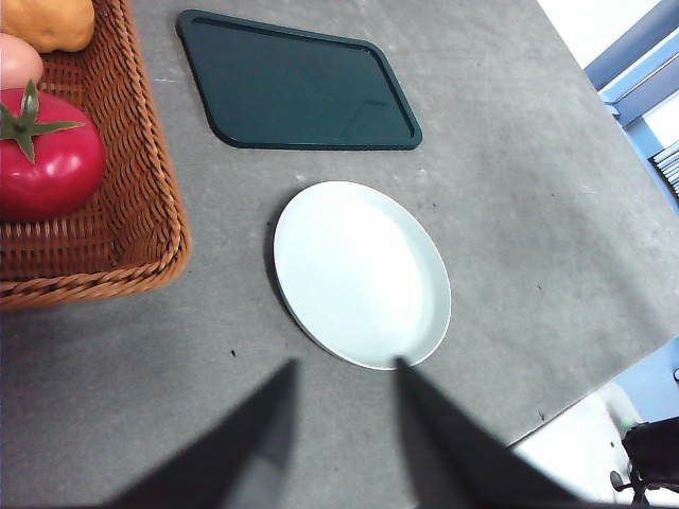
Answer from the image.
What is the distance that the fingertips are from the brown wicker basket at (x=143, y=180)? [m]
around 0.255 m
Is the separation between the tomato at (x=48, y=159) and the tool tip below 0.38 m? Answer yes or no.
yes
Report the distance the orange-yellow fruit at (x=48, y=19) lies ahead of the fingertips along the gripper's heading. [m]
around 0.273 m
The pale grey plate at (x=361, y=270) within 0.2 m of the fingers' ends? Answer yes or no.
no
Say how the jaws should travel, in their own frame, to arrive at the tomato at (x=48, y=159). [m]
left by 0.171 m, up by 0.026 m and forward by 0.172 m
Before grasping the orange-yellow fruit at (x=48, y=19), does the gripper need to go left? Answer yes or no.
yes
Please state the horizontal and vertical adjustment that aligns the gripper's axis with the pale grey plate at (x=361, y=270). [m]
right by 0.012 m and down by 0.099 m
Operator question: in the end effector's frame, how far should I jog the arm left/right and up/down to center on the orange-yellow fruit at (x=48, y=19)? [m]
left by 0.213 m and up by 0.108 m
